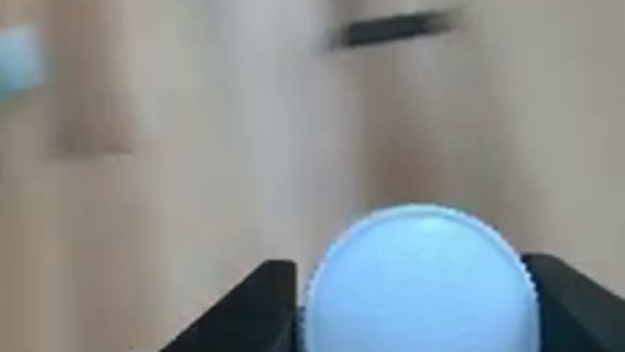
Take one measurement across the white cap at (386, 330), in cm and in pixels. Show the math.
Actual span ≈ 2.4 cm
Opposite edges: (304, 330), (537, 330)
Span in pixels = 537 − 304 = 233 px
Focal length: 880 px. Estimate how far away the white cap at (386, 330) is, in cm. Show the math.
Distance from the camera = focal length × actual span / span in pixels = 880 × 2.4 / 233 = 9.1 cm
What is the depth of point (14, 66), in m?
0.383
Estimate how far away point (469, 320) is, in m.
0.089
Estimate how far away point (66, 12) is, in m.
0.398
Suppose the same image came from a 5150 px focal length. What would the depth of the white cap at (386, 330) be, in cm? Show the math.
Distance from the camera = focal length × actual span / span in pixels = 5150 × 2.4 / 233 = 53.0 cm
